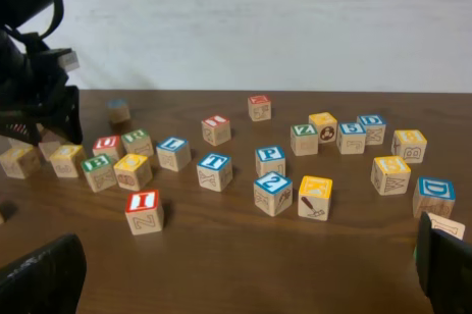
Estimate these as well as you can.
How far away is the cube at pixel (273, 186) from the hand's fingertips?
Approx. 9.5 inches.
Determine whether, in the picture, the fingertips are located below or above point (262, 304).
Above.
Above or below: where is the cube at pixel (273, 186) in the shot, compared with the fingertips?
Above.
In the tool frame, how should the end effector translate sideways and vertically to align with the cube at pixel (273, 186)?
Right: 0.9 inches; down: 4.2 inches.
